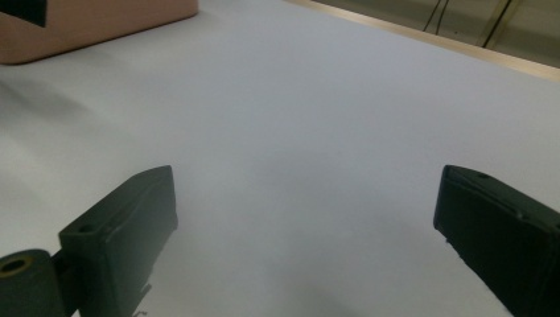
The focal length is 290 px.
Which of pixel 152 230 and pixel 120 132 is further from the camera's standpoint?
pixel 120 132

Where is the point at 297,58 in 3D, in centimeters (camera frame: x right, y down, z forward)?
(2.1, -11.1, 32.1)

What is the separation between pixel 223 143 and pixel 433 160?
15.8 centimetres

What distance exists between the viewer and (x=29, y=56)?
11.16 inches

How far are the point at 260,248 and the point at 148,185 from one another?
94mm

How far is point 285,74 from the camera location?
29.6cm

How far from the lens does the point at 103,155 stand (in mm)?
202

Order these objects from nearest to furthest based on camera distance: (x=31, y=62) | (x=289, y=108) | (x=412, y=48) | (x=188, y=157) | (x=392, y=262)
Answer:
(x=392, y=262), (x=188, y=157), (x=289, y=108), (x=31, y=62), (x=412, y=48)

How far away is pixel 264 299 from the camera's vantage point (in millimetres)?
139

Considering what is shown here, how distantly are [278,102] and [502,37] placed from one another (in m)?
1.377

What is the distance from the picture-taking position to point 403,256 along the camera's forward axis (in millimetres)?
158

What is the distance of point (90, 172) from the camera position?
191 mm

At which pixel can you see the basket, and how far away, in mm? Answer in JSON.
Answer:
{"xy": [93, 23], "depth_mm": 310}

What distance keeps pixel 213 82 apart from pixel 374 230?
0.657ft

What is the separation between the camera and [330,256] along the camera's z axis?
15.6cm

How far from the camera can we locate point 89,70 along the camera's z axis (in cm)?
28.5

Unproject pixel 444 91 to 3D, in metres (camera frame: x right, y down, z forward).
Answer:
(0.165, -0.066, 0.285)

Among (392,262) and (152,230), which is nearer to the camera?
(152,230)
